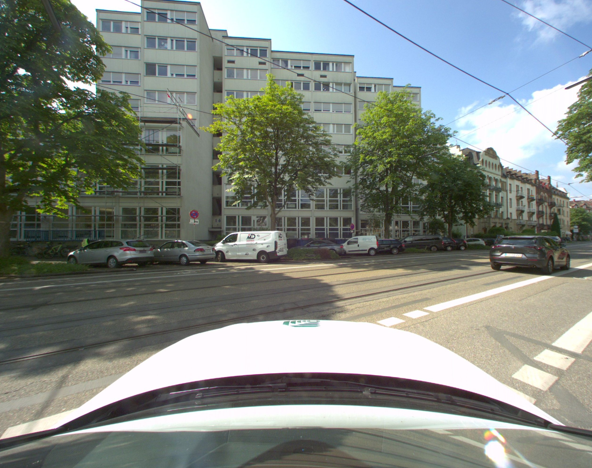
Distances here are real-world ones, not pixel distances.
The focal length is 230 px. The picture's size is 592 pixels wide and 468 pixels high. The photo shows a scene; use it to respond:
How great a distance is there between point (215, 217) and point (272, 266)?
732 inches

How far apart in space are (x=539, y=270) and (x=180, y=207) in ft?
74.6

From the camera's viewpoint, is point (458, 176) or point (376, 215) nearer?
point (458, 176)

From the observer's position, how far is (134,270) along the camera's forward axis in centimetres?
1035

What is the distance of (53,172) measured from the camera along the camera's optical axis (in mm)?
13588

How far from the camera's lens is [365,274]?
850cm

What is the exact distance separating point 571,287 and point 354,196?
2449 cm

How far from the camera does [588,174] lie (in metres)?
24.0

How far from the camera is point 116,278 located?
8144 mm

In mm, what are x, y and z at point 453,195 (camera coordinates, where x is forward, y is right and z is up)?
(30254, 21040, 5022)

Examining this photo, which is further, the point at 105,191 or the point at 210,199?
the point at 210,199

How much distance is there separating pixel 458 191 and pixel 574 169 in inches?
391

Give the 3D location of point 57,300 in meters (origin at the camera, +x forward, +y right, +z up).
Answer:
(5.17, -5.34, -1.47)

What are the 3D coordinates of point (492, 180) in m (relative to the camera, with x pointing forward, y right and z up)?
(48.98, 42.58, 11.51)

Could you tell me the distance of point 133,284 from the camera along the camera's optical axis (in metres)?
6.93

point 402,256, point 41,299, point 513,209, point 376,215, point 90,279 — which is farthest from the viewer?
point 513,209

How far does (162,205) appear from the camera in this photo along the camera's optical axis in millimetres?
19702

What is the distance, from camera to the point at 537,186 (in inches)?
2477

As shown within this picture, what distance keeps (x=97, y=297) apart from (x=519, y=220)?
7762 cm

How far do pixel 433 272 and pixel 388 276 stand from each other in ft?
7.75

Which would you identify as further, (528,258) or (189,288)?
(528,258)

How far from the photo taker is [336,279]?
7.62 meters

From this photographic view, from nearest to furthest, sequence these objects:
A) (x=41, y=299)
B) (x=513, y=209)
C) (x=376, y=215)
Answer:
(x=41, y=299), (x=376, y=215), (x=513, y=209)
